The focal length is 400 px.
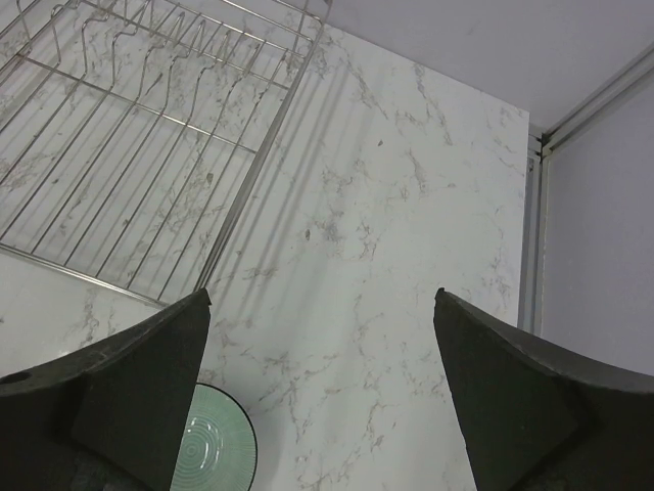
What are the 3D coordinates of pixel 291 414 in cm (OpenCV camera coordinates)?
(-3.2, 16.2, 38.4)

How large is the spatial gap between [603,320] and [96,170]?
590 millimetres

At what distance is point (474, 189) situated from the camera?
1.795 feet

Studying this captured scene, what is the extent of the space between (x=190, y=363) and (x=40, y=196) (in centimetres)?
37.6

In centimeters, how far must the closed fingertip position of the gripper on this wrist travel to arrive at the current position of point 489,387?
6.7

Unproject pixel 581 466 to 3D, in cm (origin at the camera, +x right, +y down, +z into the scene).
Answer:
(4.3, 3.7, 6.7)

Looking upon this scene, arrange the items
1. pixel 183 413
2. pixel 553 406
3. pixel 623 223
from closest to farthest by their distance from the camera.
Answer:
pixel 553 406 < pixel 183 413 < pixel 623 223

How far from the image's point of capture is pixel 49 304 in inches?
14.45

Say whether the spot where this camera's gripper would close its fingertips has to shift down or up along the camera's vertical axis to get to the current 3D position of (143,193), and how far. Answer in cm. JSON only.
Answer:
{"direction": "up", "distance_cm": 7.7}

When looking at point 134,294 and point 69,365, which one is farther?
point 134,294

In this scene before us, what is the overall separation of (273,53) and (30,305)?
0.421 m

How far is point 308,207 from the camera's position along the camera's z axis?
472mm

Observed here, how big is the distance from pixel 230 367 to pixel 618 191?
1.672ft

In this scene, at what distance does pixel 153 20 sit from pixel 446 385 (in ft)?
1.895

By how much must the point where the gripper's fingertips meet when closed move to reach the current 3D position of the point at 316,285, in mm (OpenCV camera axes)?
(-8, 22, 290)

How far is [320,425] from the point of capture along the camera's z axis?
38.7 cm

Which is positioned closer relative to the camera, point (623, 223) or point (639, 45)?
point (623, 223)

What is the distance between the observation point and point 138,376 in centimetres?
9.4

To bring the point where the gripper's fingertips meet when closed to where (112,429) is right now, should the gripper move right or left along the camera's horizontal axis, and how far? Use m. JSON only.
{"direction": "left", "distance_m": 0.043}

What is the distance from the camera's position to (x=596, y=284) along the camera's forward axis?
48.3cm

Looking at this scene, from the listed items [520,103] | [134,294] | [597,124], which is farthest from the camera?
[520,103]

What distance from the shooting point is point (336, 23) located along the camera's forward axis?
59.7cm

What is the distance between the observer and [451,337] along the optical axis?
0.130m

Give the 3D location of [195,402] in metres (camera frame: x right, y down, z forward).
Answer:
(-0.107, 0.129, 0.328)

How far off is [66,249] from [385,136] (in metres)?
0.400

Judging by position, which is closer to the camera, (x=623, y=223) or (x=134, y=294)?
(x=134, y=294)

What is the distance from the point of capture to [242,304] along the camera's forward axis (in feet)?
1.351
